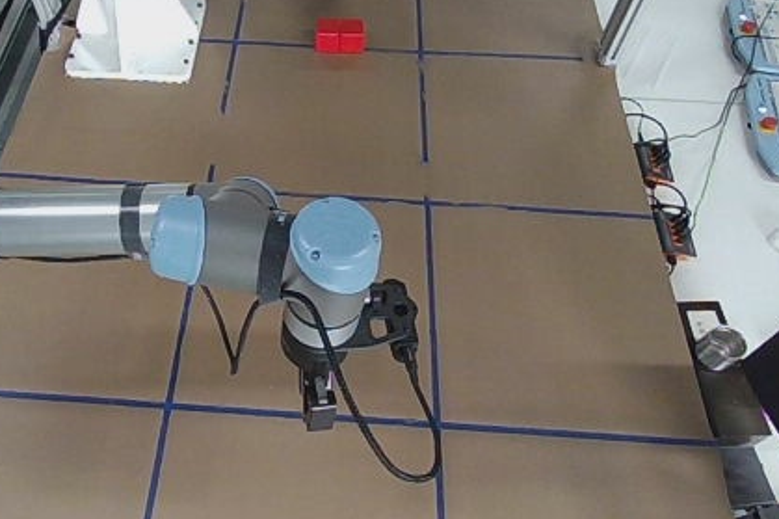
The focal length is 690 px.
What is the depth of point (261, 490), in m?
0.956
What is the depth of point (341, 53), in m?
1.455
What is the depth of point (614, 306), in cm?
111.7
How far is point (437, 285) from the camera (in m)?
1.142
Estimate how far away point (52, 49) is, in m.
1.459
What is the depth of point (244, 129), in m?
1.340
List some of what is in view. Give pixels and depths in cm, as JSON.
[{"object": "metal cup", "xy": [718, 350], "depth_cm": 108.5}, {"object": "brown paper mat", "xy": [140, 479], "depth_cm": 96.5}]
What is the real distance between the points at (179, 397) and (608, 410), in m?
0.640
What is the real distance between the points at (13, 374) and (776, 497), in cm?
116.7
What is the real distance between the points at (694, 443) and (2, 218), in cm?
97.3
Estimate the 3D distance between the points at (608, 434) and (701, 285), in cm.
43.3
